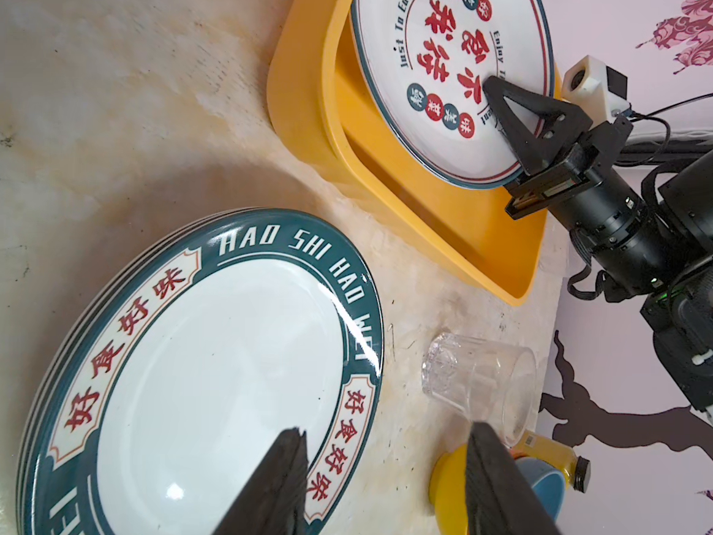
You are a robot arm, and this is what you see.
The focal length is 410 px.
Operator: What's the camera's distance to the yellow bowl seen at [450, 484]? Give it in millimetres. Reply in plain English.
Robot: Approximately 440 mm.
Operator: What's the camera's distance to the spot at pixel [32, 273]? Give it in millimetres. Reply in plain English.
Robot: Approximately 177 mm.
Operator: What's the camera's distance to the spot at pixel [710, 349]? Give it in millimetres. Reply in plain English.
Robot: Approximately 276 mm.
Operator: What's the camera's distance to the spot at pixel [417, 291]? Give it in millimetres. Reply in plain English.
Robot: Approximately 397 mm.
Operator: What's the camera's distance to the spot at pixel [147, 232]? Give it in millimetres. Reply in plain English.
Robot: Approximately 207 mm.
